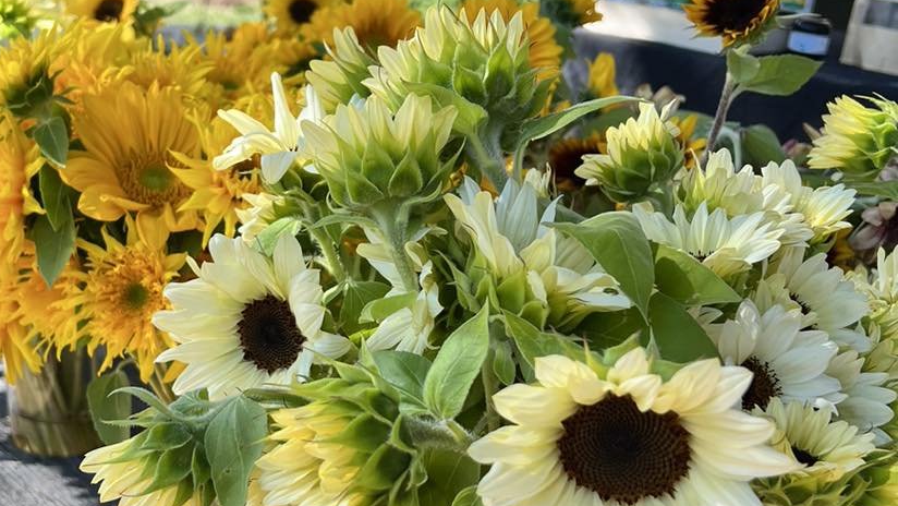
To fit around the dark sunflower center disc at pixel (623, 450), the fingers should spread 51 mm.
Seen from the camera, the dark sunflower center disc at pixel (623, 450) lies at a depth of 694 mm.
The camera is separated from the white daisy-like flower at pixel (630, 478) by 692 mm.
